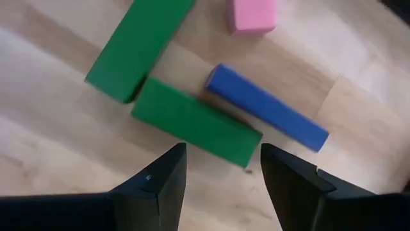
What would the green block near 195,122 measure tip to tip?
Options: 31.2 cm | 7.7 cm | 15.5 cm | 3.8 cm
7.7 cm
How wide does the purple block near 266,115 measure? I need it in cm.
1.6 cm
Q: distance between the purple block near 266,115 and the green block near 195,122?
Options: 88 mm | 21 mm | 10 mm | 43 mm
43 mm
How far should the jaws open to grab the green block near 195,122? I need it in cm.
2.6 cm
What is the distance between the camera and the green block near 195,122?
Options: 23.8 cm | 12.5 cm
12.5 cm
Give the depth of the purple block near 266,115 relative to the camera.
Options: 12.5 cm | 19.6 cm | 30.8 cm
12.5 cm
